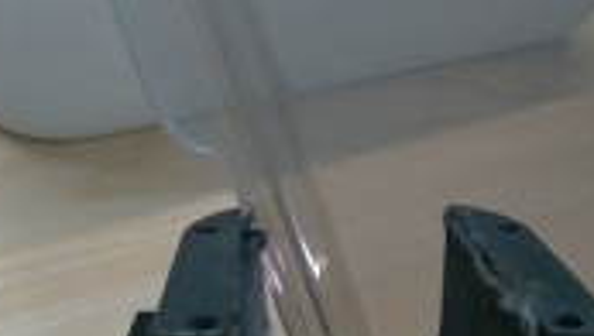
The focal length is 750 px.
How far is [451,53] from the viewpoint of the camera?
22.6 cm

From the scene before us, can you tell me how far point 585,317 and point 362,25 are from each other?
0.140m

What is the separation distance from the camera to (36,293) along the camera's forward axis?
0.616 ft

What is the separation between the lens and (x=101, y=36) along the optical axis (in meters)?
0.188

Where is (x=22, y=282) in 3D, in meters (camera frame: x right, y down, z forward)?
(-0.070, 0.029, 0.188)

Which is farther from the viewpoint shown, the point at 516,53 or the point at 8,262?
the point at 516,53

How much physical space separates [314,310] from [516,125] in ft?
0.467

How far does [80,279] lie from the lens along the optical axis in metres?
0.195

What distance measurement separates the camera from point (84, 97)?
0.668 ft

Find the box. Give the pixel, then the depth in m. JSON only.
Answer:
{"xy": [80, 25], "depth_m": 0.183}

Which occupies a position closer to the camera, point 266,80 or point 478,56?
point 266,80

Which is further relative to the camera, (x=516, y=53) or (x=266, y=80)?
(x=516, y=53)

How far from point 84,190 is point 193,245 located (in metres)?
0.129

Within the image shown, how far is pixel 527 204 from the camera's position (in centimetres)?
20.6

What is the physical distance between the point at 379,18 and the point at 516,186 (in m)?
0.060

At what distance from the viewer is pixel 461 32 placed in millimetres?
228

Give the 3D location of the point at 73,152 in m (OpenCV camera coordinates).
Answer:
(-0.066, -0.004, 0.221)

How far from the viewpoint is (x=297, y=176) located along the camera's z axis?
0.108m
